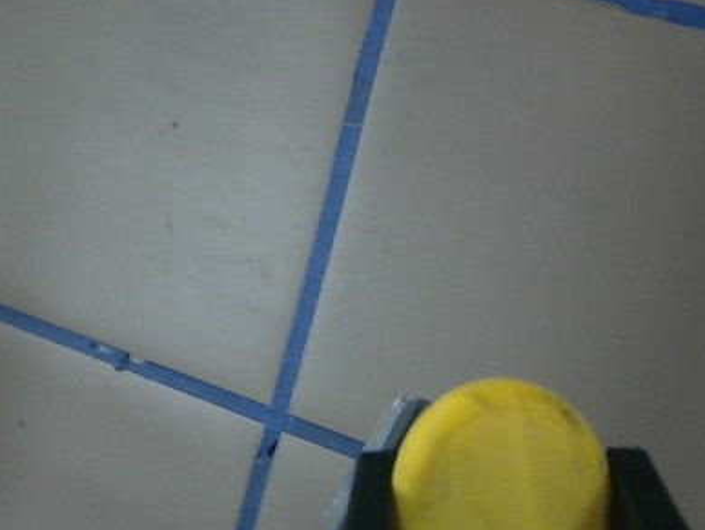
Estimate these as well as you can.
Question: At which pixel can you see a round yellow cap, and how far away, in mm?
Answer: x=500, y=499, 142 millimeters

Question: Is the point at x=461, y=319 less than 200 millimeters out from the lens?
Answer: no

